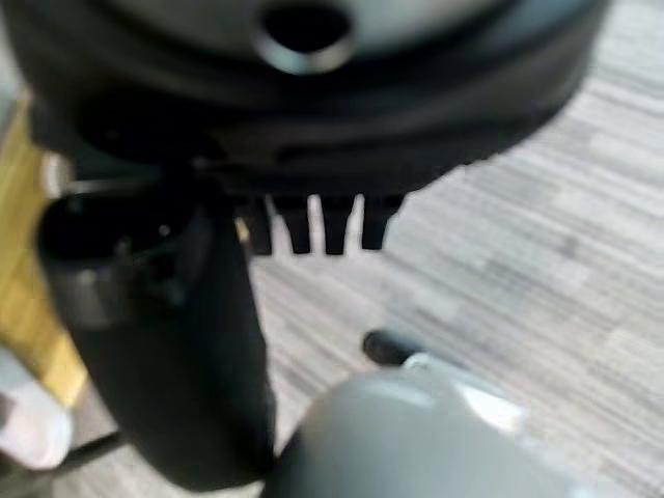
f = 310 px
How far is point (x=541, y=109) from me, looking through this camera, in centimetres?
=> About 5.8 centimetres.
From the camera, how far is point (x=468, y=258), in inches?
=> About 21.5 inches.
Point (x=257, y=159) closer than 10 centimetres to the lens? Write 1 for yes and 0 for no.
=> 1
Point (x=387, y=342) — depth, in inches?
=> About 21.5 inches.
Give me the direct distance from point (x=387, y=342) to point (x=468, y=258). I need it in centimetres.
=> About 20.4 centimetres.
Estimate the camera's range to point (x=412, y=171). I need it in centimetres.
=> About 6.2 centimetres.
